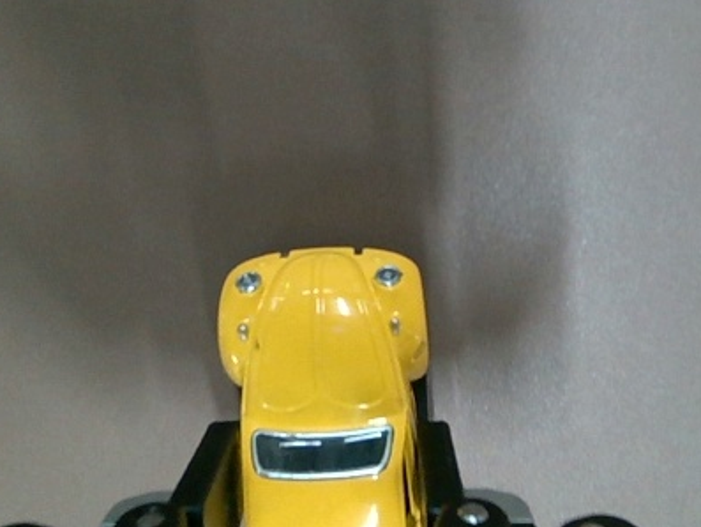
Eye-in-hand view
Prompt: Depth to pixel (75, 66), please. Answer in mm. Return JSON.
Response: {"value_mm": 158}

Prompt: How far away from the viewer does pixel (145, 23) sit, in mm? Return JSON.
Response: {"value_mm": 154}

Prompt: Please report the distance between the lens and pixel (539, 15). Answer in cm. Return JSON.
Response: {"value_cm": 14.7}

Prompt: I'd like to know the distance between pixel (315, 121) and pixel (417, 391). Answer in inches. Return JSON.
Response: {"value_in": 2.7}

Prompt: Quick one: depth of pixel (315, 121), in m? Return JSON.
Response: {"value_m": 0.156}

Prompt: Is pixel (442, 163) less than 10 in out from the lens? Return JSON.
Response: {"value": true}

